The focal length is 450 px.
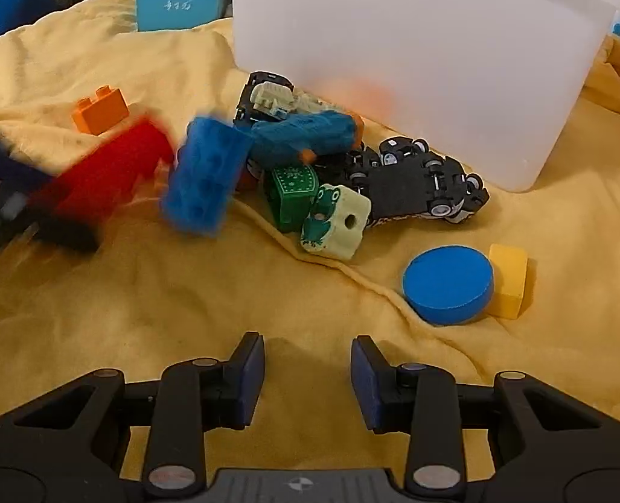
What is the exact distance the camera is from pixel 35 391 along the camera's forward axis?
132 millimetres

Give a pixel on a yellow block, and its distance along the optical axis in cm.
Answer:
(508, 281), 17.3 cm

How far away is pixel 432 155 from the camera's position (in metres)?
0.226

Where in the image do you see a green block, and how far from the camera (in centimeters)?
[291, 193], 18.3 centimeters

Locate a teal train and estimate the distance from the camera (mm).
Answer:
[306,131], 196 mm

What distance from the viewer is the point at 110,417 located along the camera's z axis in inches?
2.95

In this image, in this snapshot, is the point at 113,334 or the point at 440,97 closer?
the point at 113,334

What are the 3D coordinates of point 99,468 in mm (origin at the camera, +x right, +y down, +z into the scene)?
(-30, 32, 55)

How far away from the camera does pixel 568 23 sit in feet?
0.535

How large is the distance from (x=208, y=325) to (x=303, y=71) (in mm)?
189

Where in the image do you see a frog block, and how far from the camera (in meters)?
(334, 221), 0.177 meters

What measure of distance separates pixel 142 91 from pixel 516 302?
0.251 meters

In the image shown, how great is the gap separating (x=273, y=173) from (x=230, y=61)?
16.5cm

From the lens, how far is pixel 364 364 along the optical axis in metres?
0.116

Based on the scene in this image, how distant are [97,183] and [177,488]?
14.2 centimetres

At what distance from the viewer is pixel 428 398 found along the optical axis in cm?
8.3

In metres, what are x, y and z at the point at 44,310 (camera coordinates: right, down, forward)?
(-0.106, 0.024, 0.156)

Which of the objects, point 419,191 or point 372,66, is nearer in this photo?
point 419,191

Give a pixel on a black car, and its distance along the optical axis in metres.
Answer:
[422, 189], 0.195 metres

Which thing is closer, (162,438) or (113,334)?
(162,438)

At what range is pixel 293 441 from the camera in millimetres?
134

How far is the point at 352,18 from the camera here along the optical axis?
0.758 feet

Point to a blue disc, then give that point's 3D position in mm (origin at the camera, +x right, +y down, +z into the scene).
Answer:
(445, 285), at (53, 13, 170)
